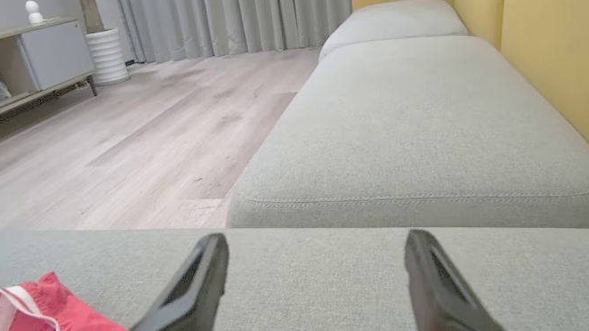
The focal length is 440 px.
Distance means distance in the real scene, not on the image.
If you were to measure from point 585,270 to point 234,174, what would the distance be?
1309 millimetres

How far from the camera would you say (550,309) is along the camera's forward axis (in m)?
0.306

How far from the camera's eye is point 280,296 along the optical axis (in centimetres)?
35.9

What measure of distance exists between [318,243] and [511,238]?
18.8 cm

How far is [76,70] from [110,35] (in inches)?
20.54

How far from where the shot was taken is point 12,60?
2.577 meters

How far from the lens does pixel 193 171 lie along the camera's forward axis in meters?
1.652

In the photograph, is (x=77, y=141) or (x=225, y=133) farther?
(x=77, y=141)

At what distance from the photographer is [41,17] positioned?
289.6 centimetres

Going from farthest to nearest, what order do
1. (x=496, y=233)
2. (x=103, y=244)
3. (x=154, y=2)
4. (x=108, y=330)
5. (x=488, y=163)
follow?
(x=154, y=2)
(x=488, y=163)
(x=103, y=244)
(x=496, y=233)
(x=108, y=330)

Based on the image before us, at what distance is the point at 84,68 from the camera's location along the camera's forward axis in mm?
2993

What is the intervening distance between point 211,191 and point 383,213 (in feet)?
3.170

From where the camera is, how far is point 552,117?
0.732 metres

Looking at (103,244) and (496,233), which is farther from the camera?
(103,244)

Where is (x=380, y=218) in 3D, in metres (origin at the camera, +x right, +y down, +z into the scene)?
(0.117, 0.073, 0.589)

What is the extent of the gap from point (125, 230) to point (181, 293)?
485 millimetres

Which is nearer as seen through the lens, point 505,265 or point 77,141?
point 505,265

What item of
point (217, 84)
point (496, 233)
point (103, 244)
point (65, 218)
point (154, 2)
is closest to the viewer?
point (496, 233)

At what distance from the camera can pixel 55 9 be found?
3.220 meters

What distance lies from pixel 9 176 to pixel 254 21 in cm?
244.5

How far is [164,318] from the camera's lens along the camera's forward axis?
81 mm

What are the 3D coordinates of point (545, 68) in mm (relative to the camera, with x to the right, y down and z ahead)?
(555, -215, 971)

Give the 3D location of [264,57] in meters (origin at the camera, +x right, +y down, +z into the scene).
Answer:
(-0.232, -0.839, 3.567)
